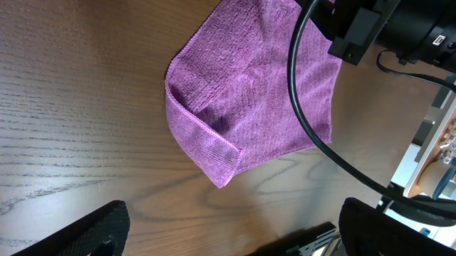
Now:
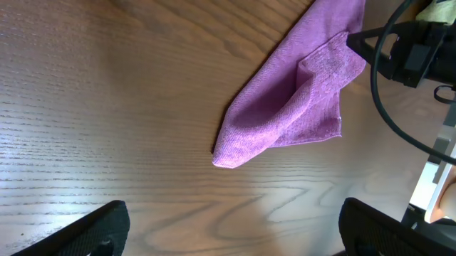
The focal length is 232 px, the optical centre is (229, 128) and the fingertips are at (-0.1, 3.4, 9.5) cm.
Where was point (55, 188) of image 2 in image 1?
[33, 148]
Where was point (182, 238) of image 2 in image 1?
[171, 205]
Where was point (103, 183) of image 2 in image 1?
[87, 146]
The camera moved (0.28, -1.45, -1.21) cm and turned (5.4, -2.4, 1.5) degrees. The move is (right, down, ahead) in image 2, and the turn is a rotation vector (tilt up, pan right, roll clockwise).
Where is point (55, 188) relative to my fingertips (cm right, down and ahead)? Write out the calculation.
Match in image 1: (33, 148)
Lens distortion: small
Without the rotation = (33, 148) rotated by (-5.4, 2.4, -1.5) degrees = (47, 174)
Disparity in y = 174 − 188 = -14 px
Pixels from centre = 174 − 128 = 46 px
Depth = (focal length × move down − pixels from centre × move ahead) ÷ disparity = (232 × (-1.45) − 46 × (-1.21)) ÷ (-14) = (-336.4 − (-55.66)) ÷ (-14) = -280.74 ÷ (-14) = 20.1 cm
Right of the camera ≈ -15.3 cm
Down from the camera ≈ 5.3 cm
From the fingertips = (right, down, depth) − fingertips = (-15.3, 5.3, 20.1) − (-0.1, 3.4, 9.5) = (-15.2, 1.9, 10.6) cm
Would closing now pinch that exact spot? no
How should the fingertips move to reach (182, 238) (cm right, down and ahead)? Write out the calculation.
Match in image 1: (171, 205)
Lens distortion: small
Without the rotation = (171, 205) rotated by (-5.4, 2.4, -1.5) degrees = (182, 231)
Disparity in y = 231 − 238 = -7 px, too small to triangulate
Depth by eye ≈ 28.8 cm
Right of the camera ≈ -6.0 cm
Down from the camera ≈ 13.8 cm
From the fingertips = (right, down, depth) − fingertips = (-6.0, 13.8, 28.8) − (-0.1, 3.4, 9.5) = (-5.9, 10.4, 19.3) cm
Would closing now pinch that exact spot? no
